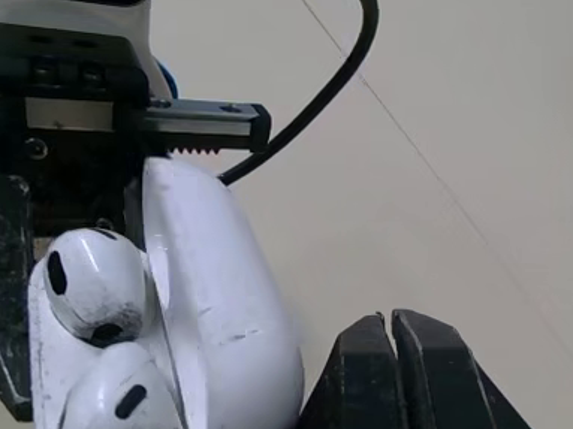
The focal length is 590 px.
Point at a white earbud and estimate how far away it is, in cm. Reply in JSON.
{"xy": [96, 286], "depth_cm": 7.4}
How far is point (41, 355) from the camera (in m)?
0.073
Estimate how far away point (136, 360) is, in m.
0.069
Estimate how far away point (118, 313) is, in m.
0.074
